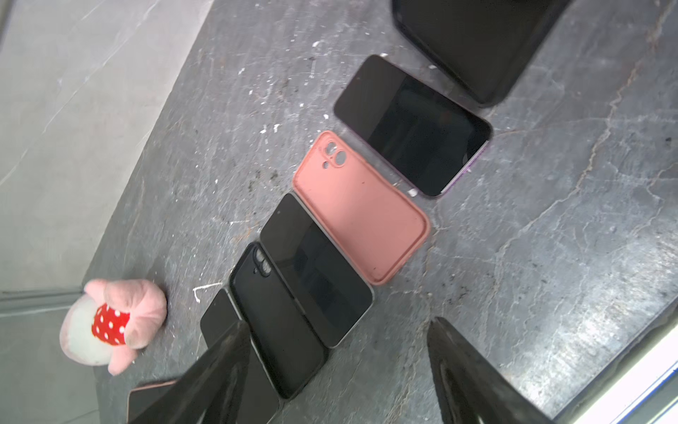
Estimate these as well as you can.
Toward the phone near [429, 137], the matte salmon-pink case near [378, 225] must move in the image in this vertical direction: up.
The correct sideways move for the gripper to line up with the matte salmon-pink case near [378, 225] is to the right.
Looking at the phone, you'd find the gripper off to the left in this shot.
